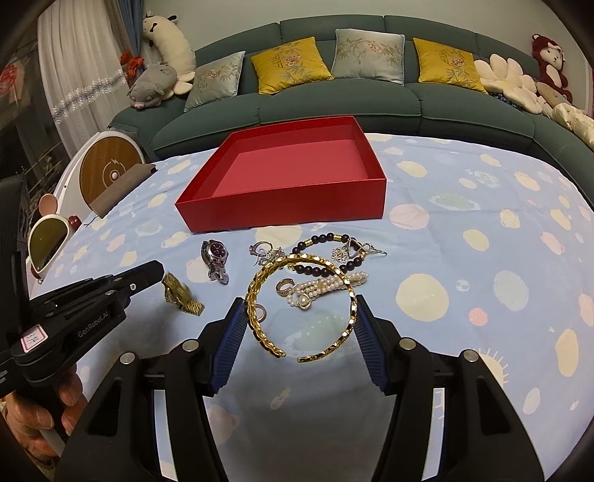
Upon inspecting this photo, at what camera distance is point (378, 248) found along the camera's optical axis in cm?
21.3

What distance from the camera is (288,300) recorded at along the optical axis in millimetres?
190

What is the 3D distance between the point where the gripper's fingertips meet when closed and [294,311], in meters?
0.06

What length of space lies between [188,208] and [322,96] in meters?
0.85

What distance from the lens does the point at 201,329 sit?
18.2 centimetres

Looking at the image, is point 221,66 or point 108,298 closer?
point 108,298

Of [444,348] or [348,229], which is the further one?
[348,229]

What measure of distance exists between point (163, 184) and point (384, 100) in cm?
85.3

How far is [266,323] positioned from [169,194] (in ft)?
1.11

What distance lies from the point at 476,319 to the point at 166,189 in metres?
0.51

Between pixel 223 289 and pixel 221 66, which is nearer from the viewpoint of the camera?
pixel 223 289

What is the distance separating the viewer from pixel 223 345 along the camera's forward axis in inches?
3.02

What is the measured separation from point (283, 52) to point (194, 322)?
56.52 inches

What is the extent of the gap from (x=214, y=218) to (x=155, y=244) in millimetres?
111

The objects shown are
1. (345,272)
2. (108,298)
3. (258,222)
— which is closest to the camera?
(108,298)

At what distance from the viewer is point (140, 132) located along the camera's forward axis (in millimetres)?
1019

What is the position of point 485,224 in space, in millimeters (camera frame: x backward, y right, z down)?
(-204, 224, -19)

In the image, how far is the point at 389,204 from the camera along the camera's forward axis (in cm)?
25.5

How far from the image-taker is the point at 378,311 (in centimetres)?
16.8

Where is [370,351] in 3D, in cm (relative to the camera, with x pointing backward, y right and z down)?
(-8.2, 3.0, 4.5)

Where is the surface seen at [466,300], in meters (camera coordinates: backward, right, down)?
(-0.153, 0.146, 0.052)

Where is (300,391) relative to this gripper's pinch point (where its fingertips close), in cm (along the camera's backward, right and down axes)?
(-0.6, 0.1, 7.0)

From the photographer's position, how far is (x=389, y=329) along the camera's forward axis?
0.08 m

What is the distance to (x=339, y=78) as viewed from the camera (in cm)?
102.7

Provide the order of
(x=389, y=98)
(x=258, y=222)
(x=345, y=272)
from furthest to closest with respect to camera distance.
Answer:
(x=389, y=98) > (x=258, y=222) > (x=345, y=272)

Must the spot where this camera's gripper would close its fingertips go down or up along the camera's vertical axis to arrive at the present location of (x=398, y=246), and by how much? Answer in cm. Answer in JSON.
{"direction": "up", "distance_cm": 3.1}

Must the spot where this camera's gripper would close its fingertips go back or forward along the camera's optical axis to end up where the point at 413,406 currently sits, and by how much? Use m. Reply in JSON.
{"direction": "back", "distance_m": 0.087}
